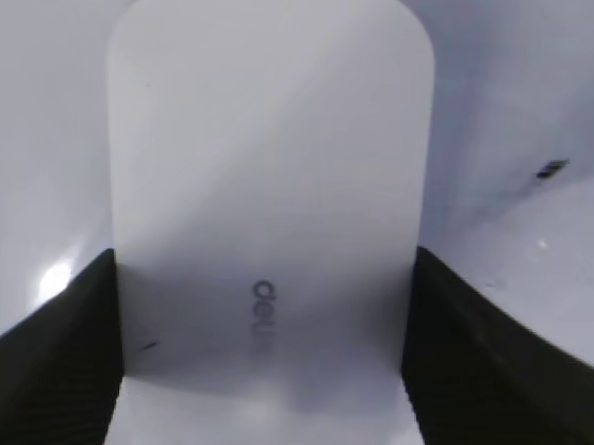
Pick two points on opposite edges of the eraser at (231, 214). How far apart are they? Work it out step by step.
Real size: about 6.1 cm
Edges: (112, 214), (419, 214)
Apparent size = 419 - 112 = 307 px
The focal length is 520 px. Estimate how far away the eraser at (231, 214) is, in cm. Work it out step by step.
Distance from the camera = focal length * real size / apparent size = 520 * 6.1 / 307 = 10.3 cm
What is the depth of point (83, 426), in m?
0.090
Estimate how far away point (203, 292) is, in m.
0.107
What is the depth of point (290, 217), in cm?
10.3
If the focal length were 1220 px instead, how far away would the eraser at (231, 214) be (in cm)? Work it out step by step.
Distance from the camera = focal length * real size / apparent size = 1220 * 6.1 / 307 = 24.2 cm
